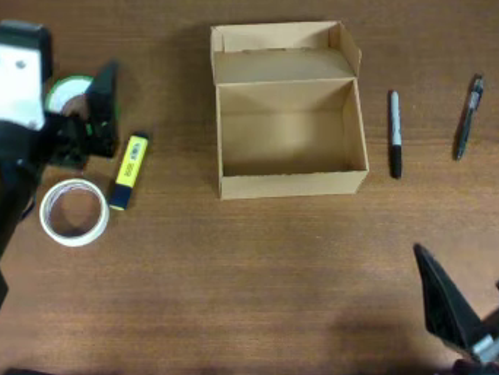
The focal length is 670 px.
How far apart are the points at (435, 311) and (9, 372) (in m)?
0.453
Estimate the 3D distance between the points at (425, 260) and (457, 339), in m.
0.060
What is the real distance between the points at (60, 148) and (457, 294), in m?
0.325
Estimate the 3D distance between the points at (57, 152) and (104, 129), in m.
0.043
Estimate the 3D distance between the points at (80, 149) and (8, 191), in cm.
7.4
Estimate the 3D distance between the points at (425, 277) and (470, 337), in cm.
5.7
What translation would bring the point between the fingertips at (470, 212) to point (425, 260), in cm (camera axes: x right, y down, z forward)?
-3.9, 3.5, -1.2
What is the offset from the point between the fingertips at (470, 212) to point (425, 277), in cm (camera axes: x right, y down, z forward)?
-3.5, 5.1, 0.0
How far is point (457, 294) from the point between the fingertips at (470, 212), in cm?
6.7
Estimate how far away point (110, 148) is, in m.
0.560
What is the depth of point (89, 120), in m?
0.538
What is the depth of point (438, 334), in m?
0.517
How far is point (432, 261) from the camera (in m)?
0.497
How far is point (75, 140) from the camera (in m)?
0.528
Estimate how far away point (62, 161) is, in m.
0.553
